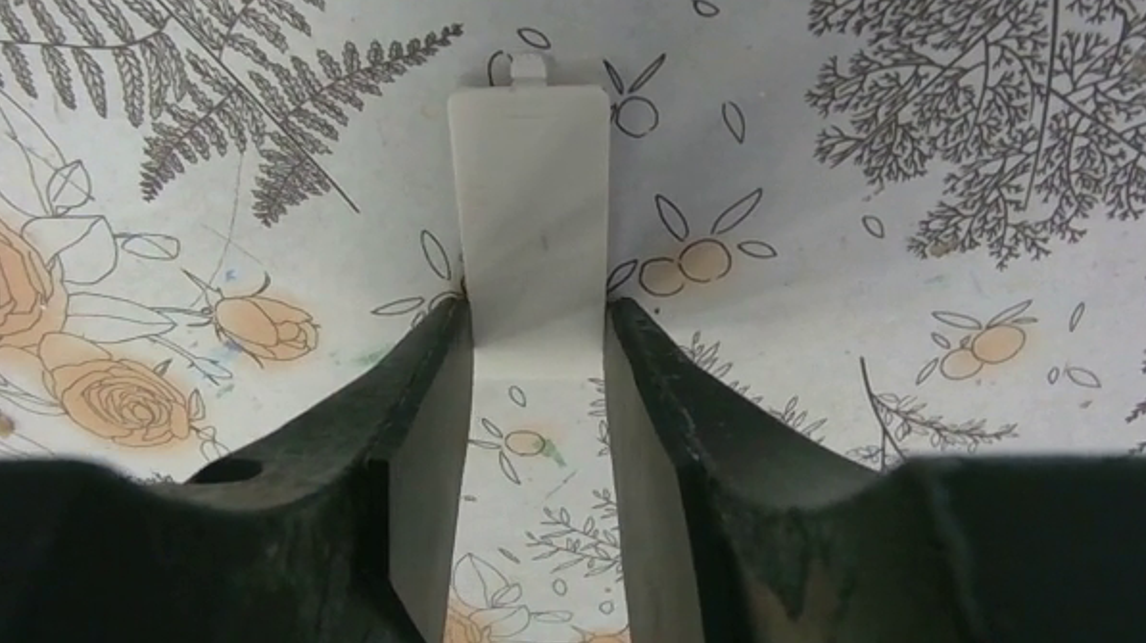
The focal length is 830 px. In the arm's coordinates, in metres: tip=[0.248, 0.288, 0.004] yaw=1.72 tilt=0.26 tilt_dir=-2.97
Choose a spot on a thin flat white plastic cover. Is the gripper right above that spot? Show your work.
Thin flat white plastic cover: pixel (534, 192)
Going straight down, the gripper lands at: (537, 311)
Offset right in the picture ≈ 0.000 m
Offset up in the picture ≈ 0.026 m
Picture right, in the arm's axes = (cos(yaw), sin(yaw)) = (cos(1.72), sin(1.72)) = (-0.149, 0.989)
Picture up, in the arm's axes = (-sin(yaw), cos(yaw)) = (-0.989, -0.149)
Move = offset right × picture right + offset up × picture up = 0.000 × (-0.149, 0.989) + 0.026 × (-0.989, -0.149) = (-0.026, -0.004) m
Target = tip + move = (0.248, 0.288) + (-0.026, -0.004) = (0.222, 0.284) m
Length of the move = √((-0.026)² + (-0.004)²) = 0.026 m
Lined up (within 0.02 m)? 0.026 ≥ 0.02, so no
